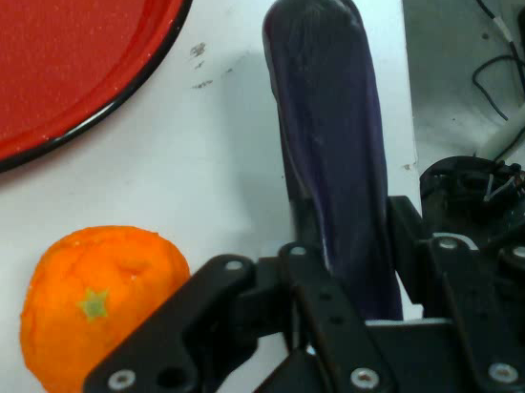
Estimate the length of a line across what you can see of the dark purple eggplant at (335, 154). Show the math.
True span ≈ 3.4 cm
Edges: (283, 163), (382, 147)
Apparent span = √((382 - 283)² + (163 - 147)²) = 100 px
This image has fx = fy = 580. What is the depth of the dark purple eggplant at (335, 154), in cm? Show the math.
Depth = focal length × true span / apparent span = 580 × 3.4 / 100 = 19.7 cm
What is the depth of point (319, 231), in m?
0.170
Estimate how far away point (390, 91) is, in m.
0.278
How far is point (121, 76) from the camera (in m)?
0.231
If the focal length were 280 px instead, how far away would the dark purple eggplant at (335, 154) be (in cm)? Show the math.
Depth = focal length × true span / apparent span = 280 × 3.4 / 100 = 9.5 cm
